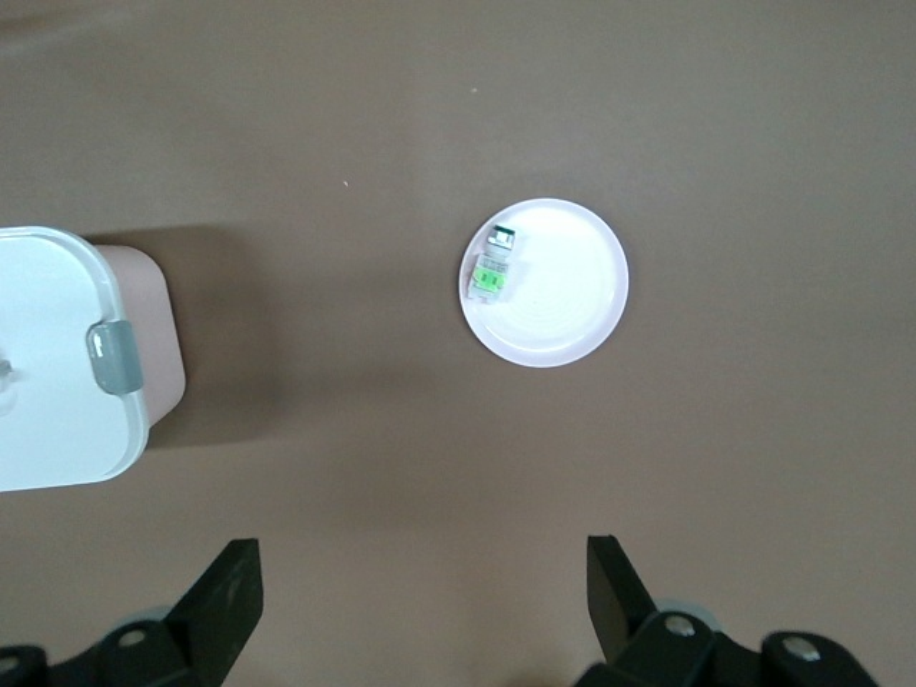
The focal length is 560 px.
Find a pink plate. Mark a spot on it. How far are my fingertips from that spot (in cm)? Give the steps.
Where the fingertips would meet: at (424, 547), depth ≈ 16.4 cm
Pink plate: at (574, 299), depth ≈ 62.4 cm
Forward = object depth − fingertip depth = 62.4 − 16.4 = 46.0 cm
Right of the fingertips ≈ 13.9 cm
Down from the fingertips ≈ -11.1 cm
Total distance = √(forward² + right² + down²) = √(46.0² + 13.9² + (-11.1)²) = 49.3 cm
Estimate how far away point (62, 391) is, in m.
0.495
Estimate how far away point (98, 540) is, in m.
0.702
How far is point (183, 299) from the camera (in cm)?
63.2
